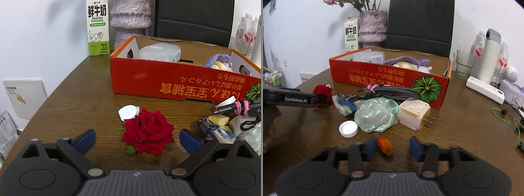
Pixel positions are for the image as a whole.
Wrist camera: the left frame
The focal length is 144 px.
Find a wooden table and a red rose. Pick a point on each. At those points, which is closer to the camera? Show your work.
Wooden table: pixel (78, 91), depth ≈ 27.3 cm
Red rose: pixel (148, 132), depth ≈ 15.1 cm
Comparison: 15.1 < 27.3
Answer: red rose
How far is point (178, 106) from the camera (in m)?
0.239
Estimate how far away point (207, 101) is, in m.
0.251
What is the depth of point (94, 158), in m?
0.152
